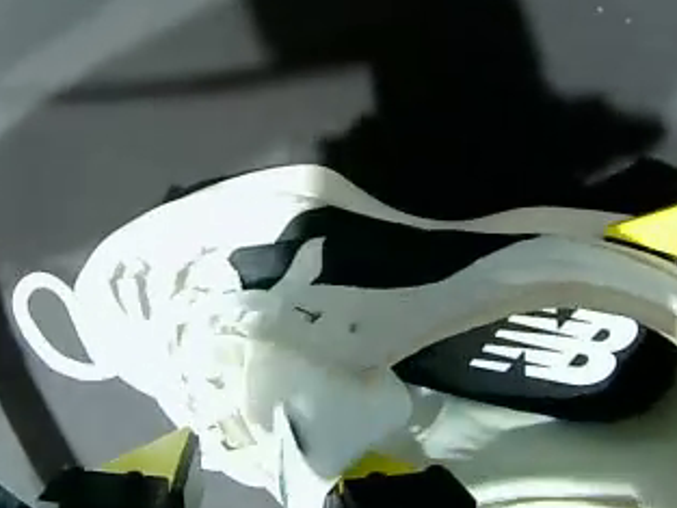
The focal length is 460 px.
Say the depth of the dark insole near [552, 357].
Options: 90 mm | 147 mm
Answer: 147 mm
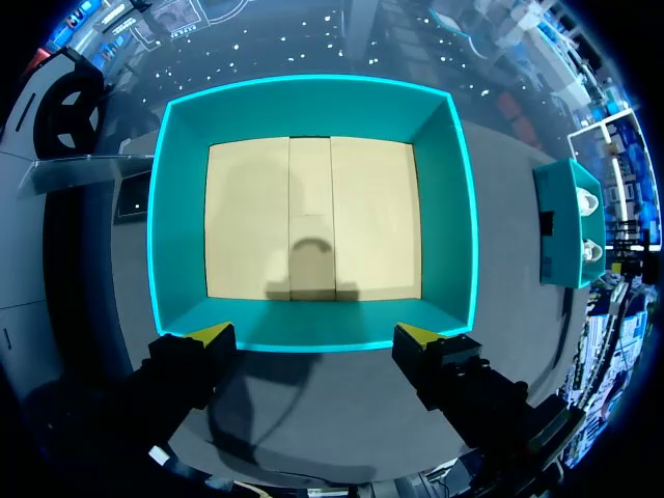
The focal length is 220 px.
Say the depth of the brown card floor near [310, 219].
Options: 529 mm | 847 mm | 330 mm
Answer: 330 mm
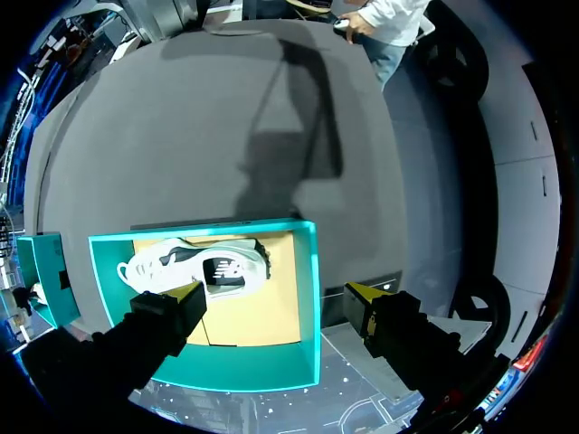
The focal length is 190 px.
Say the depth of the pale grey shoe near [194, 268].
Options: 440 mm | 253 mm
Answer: 253 mm
